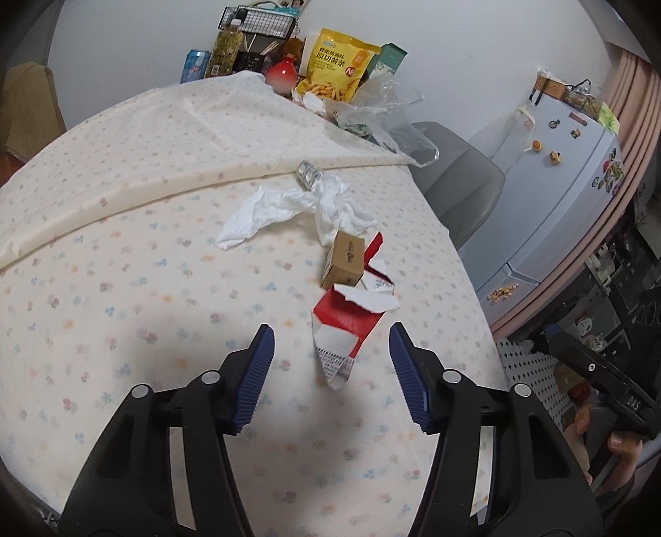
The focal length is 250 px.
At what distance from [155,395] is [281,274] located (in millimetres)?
147

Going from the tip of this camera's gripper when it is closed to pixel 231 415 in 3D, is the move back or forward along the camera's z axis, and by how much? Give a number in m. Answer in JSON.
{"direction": "back", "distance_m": 0.069}

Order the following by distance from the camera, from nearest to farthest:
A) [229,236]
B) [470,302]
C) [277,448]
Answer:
[277,448], [229,236], [470,302]

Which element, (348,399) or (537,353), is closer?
(348,399)

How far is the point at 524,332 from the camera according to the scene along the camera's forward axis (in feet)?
5.02

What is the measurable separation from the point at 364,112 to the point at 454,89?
2.677ft

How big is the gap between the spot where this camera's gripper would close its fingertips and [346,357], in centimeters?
4.1

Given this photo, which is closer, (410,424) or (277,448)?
(277,448)

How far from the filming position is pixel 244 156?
30.1 cm

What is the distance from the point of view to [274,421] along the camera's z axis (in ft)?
0.41

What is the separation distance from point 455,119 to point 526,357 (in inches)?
76.22

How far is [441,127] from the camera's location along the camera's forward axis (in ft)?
2.57

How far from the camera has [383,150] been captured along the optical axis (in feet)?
1.89

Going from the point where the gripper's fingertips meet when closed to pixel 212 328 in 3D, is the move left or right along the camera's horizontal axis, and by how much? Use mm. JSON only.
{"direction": "left", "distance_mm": 76}

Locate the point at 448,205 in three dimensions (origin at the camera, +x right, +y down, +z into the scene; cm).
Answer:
(38.3, -19.1, 74.3)

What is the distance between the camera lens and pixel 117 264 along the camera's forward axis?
139mm

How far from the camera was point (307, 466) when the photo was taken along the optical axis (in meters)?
0.11

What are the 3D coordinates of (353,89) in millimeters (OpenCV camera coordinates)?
(75, -576, 692)

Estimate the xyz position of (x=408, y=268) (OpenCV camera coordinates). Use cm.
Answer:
(9.1, 0.4, 28.6)

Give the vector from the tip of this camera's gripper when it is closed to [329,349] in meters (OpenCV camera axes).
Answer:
(0.000, 0.021, 0.031)

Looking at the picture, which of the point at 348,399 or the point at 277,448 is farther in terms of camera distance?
the point at 348,399

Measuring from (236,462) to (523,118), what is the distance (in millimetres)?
1493

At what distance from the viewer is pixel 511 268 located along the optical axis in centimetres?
93.6

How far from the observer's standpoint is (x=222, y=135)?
1.071ft

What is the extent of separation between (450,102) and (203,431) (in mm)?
1287

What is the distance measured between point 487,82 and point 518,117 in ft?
0.81

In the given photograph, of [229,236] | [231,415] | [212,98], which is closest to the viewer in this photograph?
[231,415]
